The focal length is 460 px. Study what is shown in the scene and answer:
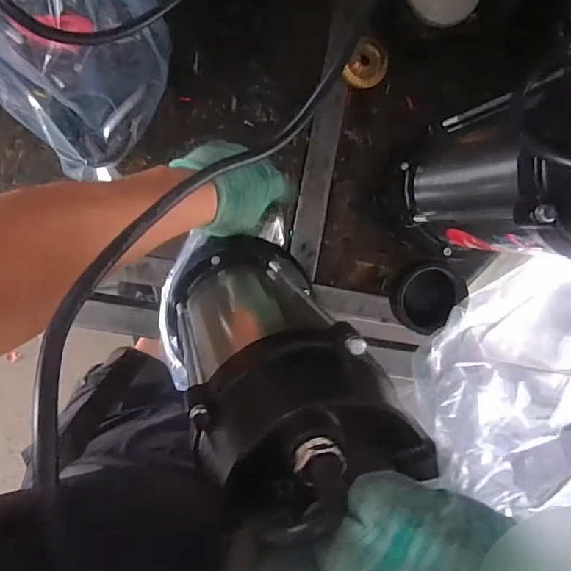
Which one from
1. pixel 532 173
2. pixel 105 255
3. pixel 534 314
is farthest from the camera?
pixel 534 314

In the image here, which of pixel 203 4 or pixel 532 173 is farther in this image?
pixel 203 4

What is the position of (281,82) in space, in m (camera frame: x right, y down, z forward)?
(-0.007, -0.237, 0.523)

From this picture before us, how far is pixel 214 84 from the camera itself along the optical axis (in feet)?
1.703

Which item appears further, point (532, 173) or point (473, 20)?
point (473, 20)

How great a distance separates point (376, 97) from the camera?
1.827ft

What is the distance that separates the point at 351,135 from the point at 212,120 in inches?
6.62

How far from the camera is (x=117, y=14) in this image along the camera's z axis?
30.1 centimetres

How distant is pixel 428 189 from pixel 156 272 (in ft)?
1.030

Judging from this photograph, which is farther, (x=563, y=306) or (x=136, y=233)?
(x=563, y=306)

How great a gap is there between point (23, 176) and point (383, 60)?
44.5 cm

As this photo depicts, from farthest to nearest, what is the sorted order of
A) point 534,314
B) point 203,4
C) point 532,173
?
point 534,314 → point 203,4 → point 532,173

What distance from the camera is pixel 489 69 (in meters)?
0.519

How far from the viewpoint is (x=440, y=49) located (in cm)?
53.5

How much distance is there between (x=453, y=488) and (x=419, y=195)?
0.308m

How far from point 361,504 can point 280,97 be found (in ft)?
1.529

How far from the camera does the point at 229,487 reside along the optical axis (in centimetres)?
21.2

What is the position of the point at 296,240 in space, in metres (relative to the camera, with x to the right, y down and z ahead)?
(0.010, -0.057, 0.558)

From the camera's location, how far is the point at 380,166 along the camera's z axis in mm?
553

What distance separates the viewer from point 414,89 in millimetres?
551

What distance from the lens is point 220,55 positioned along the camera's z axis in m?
0.510

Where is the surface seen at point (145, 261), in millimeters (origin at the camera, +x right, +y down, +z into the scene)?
(-171, -31, 536)

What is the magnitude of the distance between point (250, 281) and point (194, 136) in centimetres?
21.8
